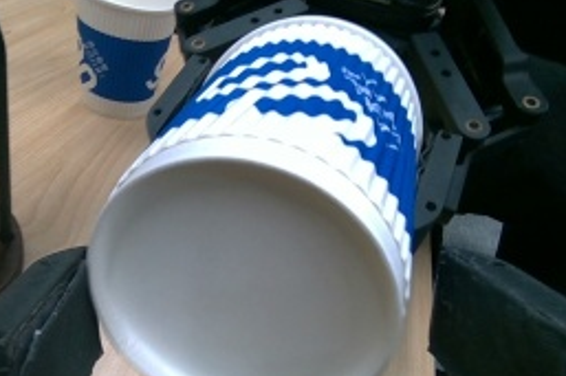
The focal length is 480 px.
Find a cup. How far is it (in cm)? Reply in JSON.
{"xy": [124, 12], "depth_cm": 32.5}
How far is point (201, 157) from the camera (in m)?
0.066
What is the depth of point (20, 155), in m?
0.324
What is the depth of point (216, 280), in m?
0.076
